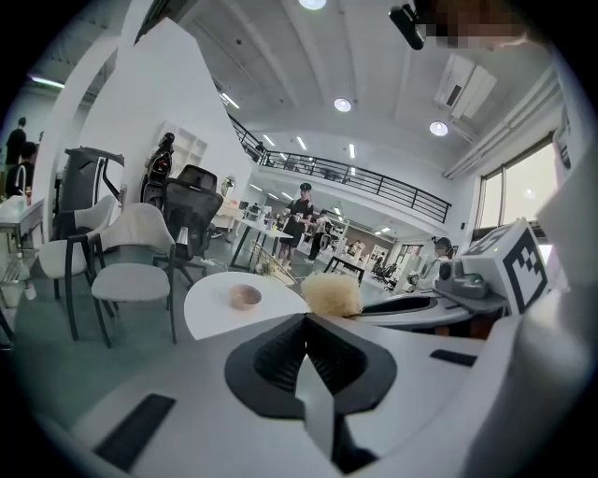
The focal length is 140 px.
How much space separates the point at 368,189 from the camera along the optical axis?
459.4 cm

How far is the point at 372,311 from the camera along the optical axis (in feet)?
0.43

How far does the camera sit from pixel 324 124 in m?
3.54

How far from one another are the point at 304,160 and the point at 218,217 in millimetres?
4070

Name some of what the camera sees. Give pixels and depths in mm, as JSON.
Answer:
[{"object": "bowl", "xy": [245, 298], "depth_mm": 488}]

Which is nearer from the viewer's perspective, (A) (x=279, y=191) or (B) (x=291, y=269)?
(B) (x=291, y=269)

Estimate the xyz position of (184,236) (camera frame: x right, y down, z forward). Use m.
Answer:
(-1.026, -0.050, 1.038)

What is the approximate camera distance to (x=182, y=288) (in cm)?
112.8

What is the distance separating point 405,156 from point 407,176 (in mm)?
886

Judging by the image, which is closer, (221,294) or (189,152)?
(221,294)

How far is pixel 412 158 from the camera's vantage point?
3.22 metres

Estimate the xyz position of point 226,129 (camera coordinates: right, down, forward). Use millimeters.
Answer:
(-1731, -2641, 2540)

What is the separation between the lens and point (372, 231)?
5.68m

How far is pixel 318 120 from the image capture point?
347.5 centimetres

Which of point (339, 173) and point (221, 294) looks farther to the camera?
point (339, 173)

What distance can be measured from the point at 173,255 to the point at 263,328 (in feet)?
2.88

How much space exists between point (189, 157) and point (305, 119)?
11.468 ft

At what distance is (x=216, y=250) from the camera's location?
231.4 cm
